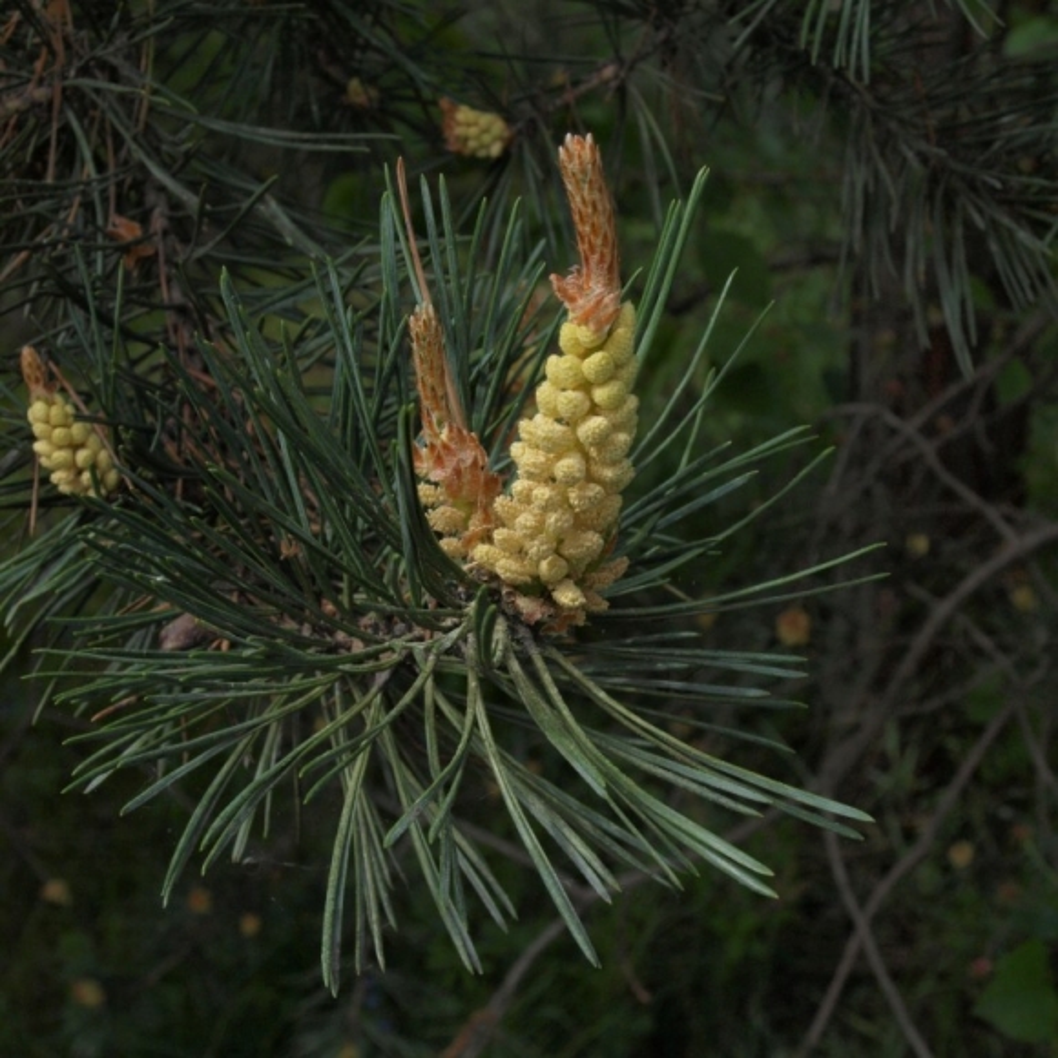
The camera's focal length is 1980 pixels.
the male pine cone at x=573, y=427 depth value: 0.259 meters
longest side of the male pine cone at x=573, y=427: 0.063 meters
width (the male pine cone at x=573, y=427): 0.015 meters
